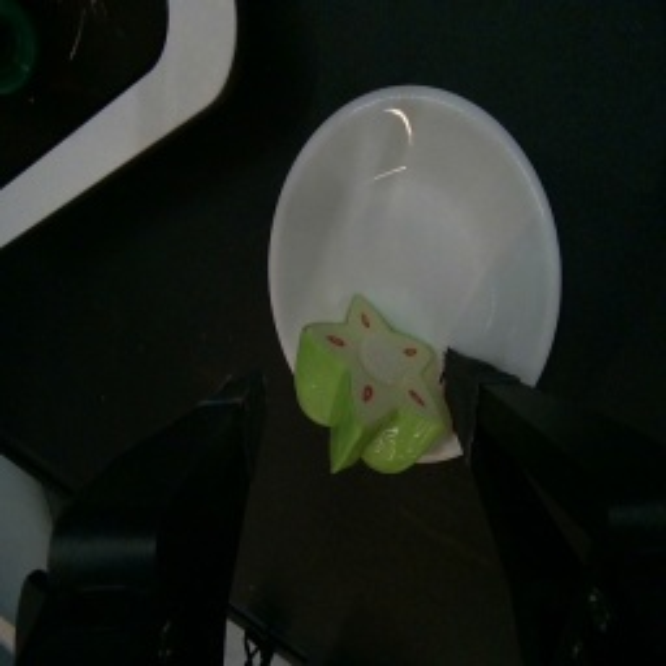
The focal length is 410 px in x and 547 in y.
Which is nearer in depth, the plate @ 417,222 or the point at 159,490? The point at 159,490.
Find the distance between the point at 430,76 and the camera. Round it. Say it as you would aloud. Thirteen centimetres.
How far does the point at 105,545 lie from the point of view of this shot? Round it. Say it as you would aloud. Seven centimetres.
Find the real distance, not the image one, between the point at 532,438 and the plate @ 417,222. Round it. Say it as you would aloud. Seven centimetres.
